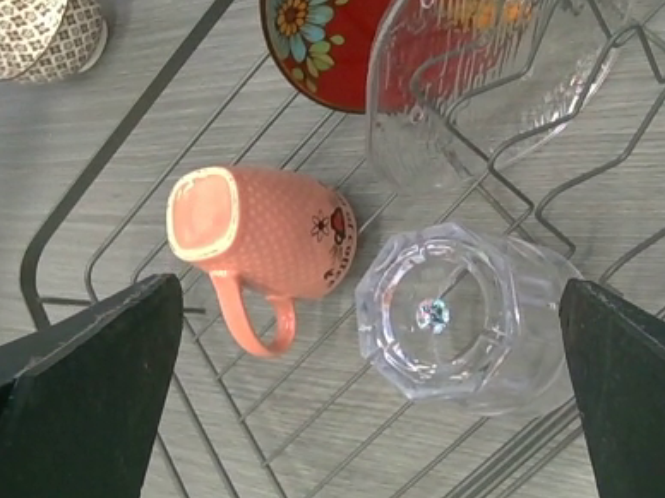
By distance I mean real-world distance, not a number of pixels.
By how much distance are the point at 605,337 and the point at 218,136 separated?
388mm

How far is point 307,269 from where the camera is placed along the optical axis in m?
0.342

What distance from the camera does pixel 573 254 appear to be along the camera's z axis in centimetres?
32.6

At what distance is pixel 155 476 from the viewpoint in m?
0.449

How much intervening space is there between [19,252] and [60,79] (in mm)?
147

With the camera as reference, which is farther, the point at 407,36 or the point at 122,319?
the point at 407,36

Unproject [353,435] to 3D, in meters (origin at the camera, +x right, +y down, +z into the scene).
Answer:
(0.012, 0.103, 0.375)

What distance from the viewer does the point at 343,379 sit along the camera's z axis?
0.385 meters

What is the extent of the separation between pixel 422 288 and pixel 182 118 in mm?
304

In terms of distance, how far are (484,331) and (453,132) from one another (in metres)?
0.103

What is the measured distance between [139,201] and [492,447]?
12.02 inches

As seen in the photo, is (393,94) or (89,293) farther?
(89,293)

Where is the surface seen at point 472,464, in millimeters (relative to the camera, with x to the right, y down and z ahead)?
(70, 108, 337)

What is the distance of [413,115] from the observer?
0.905 ft

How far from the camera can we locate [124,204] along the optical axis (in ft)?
1.679

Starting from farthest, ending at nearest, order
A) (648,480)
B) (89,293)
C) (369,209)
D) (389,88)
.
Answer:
1. (89,293)
2. (369,209)
3. (389,88)
4. (648,480)

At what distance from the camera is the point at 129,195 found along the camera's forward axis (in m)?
0.511

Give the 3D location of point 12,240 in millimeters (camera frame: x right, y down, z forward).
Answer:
(-266, -8, 579)

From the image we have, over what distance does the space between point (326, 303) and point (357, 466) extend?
92 millimetres

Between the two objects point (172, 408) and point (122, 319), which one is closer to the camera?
point (122, 319)

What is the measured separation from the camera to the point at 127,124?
0.352 metres

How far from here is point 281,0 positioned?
29.0 cm

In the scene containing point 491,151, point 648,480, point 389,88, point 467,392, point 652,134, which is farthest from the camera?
point 491,151
